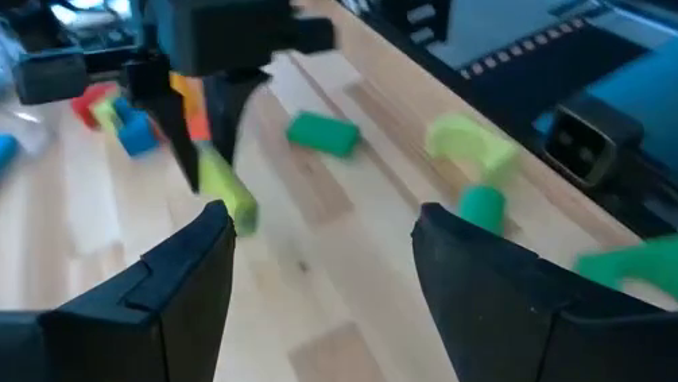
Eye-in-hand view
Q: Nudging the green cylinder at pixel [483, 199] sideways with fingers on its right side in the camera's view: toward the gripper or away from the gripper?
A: Toward the gripper.
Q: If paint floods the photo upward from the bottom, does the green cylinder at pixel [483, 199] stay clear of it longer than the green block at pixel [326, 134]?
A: No.
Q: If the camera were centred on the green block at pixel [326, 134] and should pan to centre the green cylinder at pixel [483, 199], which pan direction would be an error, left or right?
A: Left.
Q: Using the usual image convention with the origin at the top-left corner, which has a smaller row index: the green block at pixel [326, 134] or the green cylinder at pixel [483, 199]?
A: The green block.
